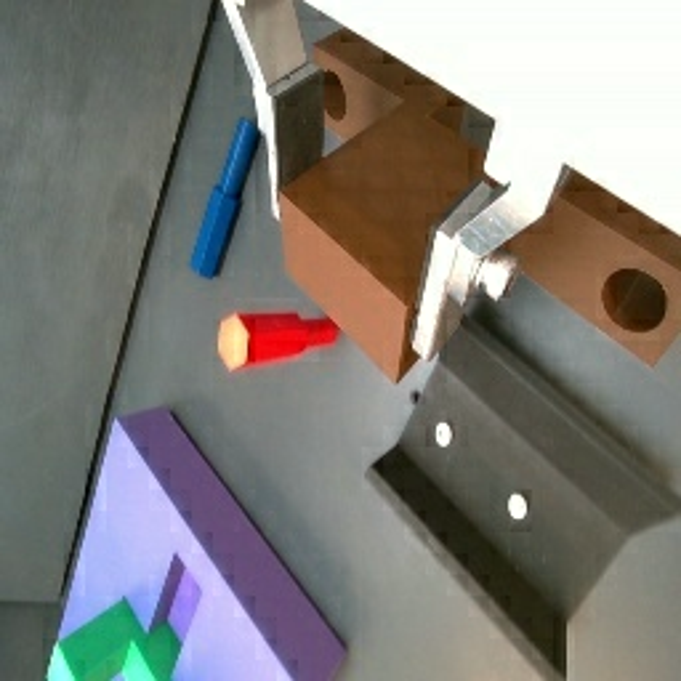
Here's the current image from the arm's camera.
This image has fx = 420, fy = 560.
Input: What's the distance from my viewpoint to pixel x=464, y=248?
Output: 11.0 centimetres.
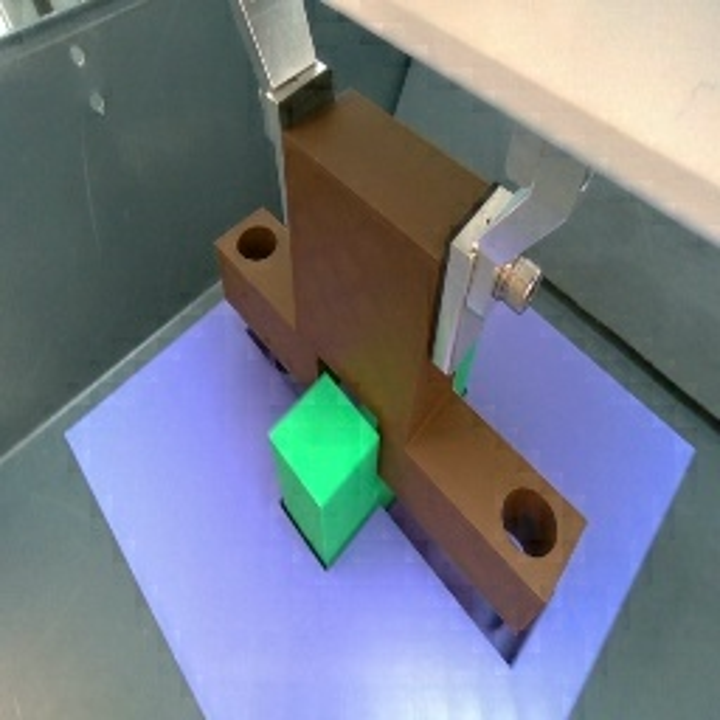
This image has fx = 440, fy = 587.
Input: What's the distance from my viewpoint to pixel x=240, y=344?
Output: 24.8 centimetres.
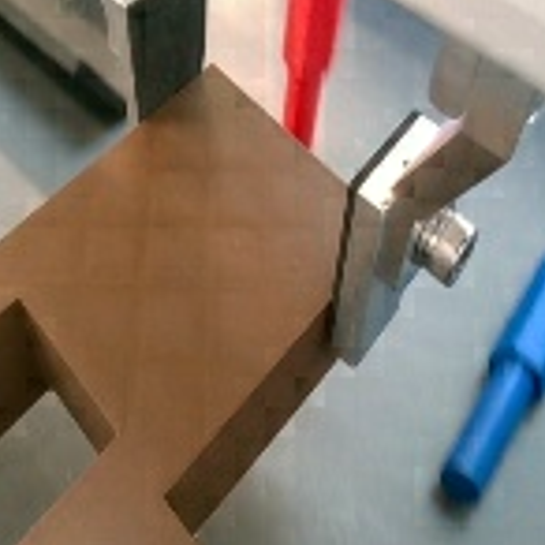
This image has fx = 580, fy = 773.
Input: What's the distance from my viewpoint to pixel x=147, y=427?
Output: 11.4 centimetres.
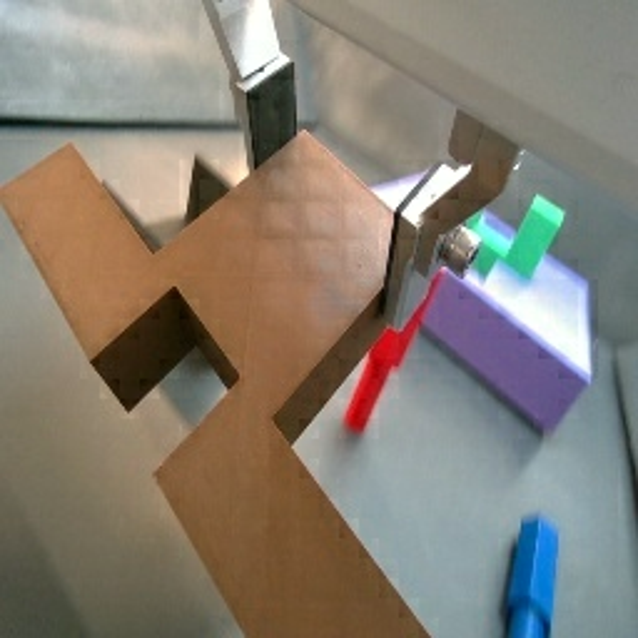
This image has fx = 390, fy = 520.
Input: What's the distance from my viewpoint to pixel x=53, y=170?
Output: 15.2 centimetres.
